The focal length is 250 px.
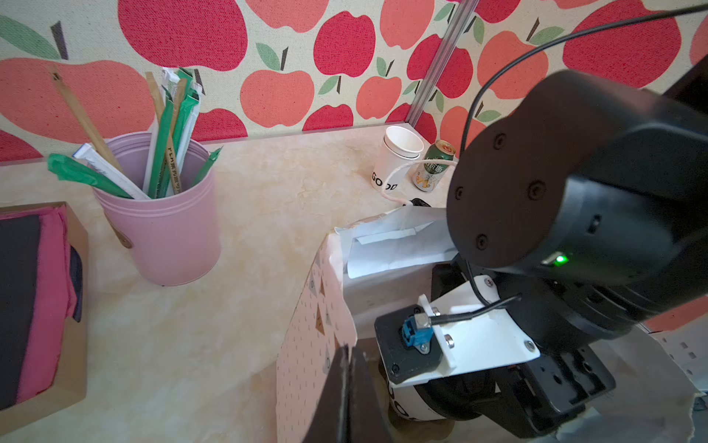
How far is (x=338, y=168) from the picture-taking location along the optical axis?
0.609 m

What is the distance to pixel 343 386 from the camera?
72 millimetres

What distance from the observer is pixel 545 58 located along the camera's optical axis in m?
0.620

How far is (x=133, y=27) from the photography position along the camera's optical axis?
1.238 ft

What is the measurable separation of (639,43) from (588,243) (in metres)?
0.747

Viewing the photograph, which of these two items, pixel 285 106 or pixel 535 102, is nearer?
pixel 535 102

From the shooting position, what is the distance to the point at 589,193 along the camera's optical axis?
75 millimetres

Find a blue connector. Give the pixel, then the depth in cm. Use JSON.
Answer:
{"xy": [414, 329], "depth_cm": 14.5}

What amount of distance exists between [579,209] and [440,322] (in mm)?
97

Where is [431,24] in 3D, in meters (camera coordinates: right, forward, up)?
(0.239, 0.712, 0.515)

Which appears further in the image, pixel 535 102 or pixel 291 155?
pixel 291 155

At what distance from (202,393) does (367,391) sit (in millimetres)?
303

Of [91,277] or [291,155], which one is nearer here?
[91,277]

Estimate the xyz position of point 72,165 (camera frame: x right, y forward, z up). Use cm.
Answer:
(-19.7, 17.7, 3.4)

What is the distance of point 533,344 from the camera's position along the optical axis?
152mm

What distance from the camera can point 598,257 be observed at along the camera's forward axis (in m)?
0.085

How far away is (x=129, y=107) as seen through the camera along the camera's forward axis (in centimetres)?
43.8

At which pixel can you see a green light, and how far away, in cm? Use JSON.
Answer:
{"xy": [559, 259], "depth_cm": 8.4}

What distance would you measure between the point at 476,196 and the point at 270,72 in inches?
22.38
